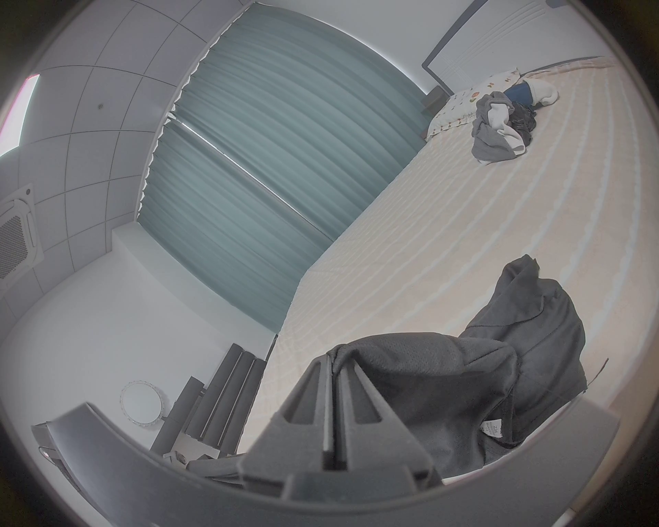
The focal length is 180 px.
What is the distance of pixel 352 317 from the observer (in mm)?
491

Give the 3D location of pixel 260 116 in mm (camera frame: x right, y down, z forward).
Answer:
(-644, -1387, 1305)

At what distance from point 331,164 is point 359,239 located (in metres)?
0.973

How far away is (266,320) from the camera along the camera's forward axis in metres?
2.348

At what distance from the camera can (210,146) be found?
4.650 ft

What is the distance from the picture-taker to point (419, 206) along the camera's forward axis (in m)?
0.594

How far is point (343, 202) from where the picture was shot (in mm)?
1635

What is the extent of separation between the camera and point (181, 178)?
155.5 cm

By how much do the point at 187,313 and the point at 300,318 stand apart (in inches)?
73.45

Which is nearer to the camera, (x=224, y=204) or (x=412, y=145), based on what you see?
(x=412, y=145)

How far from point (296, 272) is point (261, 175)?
1.091m

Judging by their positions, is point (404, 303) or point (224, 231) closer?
point (404, 303)

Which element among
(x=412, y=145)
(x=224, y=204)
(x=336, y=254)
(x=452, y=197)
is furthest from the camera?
(x=224, y=204)

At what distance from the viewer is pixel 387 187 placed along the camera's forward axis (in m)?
1.211

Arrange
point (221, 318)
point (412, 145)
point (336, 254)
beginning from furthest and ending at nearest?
point (221, 318) > point (412, 145) > point (336, 254)

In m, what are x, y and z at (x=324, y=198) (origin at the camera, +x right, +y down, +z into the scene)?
(-0.037, -0.631, 1.628)

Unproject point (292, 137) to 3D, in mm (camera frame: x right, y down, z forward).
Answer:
(-334, -1163, 1392)

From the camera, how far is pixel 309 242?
1.829 meters

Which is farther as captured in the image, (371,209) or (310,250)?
(310,250)

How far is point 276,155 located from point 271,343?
7.638 ft

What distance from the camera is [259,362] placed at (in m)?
2.006

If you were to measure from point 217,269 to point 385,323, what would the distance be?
2268 millimetres

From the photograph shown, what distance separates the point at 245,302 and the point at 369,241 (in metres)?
2.027
